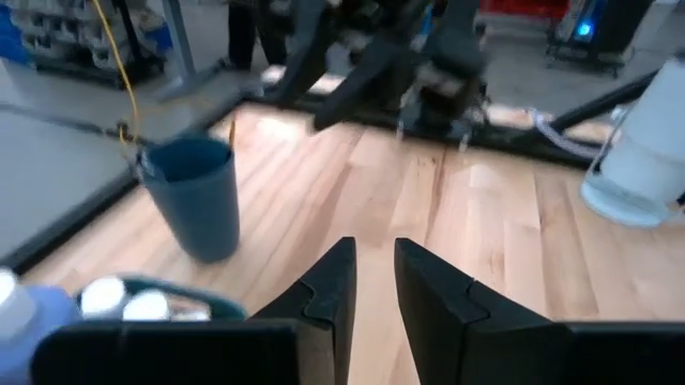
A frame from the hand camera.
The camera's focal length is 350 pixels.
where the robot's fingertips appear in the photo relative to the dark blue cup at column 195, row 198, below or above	Below
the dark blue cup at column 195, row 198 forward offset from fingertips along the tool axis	0.19 meters
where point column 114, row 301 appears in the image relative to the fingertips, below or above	Below
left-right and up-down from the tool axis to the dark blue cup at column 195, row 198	Left: 0.14 meters, then down: 0.05 meters
